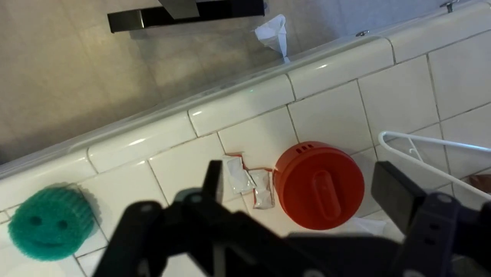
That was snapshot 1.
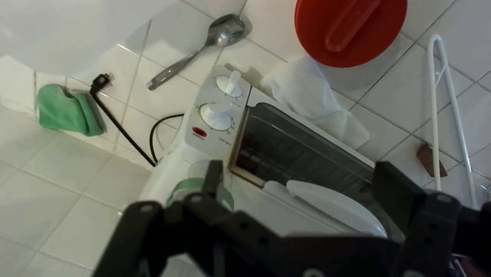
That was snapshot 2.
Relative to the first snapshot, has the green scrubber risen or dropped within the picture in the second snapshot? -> Risen.
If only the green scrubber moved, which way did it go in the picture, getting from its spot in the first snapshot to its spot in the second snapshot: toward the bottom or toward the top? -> Toward the top.
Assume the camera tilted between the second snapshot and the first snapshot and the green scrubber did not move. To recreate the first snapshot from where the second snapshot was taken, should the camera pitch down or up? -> Up.
